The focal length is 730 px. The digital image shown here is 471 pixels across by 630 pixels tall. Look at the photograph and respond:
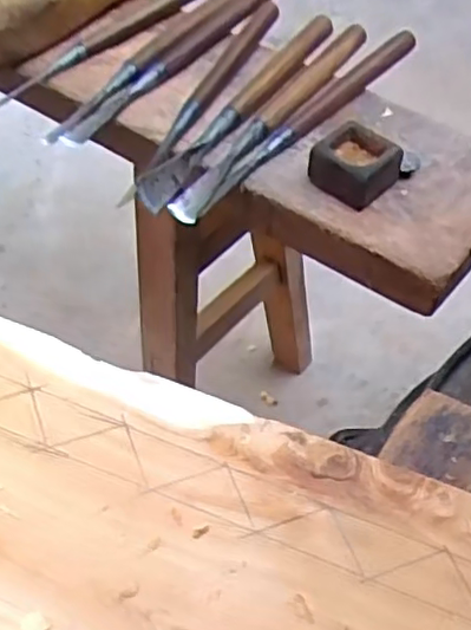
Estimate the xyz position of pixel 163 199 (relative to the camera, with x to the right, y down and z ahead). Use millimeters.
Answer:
(-46, -75, 491)

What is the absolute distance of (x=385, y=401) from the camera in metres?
0.95

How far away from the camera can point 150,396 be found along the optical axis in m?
0.28

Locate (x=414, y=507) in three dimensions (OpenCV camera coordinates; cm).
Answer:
(6.4, 6.9, 25.2)

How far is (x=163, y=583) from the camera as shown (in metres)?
0.24

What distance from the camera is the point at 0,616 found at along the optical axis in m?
0.23

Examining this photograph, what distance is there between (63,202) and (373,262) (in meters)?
0.95

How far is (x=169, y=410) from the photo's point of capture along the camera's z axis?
0.919 ft

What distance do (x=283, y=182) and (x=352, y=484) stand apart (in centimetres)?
29.2

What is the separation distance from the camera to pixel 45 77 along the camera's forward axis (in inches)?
23.02

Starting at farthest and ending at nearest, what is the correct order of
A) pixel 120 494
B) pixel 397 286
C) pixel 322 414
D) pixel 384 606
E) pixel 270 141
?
pixel 322 414 > pixel 270 141 > pixel 397 286 > pixel 120 494 > pixel 384 606

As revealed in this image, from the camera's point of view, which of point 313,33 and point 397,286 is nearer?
point 397,286

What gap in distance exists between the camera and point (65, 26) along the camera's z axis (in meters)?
0.61

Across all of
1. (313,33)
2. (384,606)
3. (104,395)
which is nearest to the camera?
(384,606)

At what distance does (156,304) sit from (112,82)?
7.61 inches

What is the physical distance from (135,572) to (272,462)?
6.2 cm

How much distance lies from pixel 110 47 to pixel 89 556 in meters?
0.47

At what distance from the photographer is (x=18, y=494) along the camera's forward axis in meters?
0.26

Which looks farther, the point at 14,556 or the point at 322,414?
the point at 322,414

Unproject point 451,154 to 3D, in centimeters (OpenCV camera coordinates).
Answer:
(15.6, -11.5, 52.8)

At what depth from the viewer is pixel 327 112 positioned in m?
0.56

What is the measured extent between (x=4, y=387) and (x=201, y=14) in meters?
0.44
